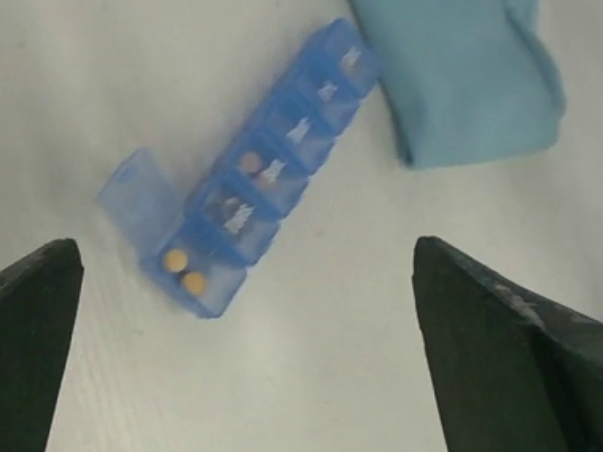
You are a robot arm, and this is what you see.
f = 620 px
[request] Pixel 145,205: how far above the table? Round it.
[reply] 0.03 m
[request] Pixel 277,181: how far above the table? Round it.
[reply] 0.02 m
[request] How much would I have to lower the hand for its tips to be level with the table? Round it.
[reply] 0.13 m
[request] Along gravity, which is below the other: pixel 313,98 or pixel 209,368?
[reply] Pixel 209,368
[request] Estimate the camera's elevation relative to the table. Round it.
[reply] 0.25 m
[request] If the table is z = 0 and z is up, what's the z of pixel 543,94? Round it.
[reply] 0.04 m
